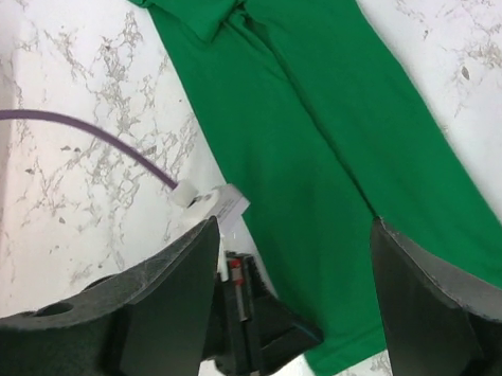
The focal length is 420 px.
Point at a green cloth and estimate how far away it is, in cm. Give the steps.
Location: (317, 124)
Opposite edges: (215, 155), (399, 64)
Apparent span = √((399 - 215)² + (155 - 64)²) = 205 px
Actual span ≈ 21.3 cm
Depth = focal length · actual span / apparent span = 420 · 21.3 / 205 = 43.6 cm
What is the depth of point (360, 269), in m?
0.39
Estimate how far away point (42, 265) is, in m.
0.52
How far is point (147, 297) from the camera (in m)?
0.08
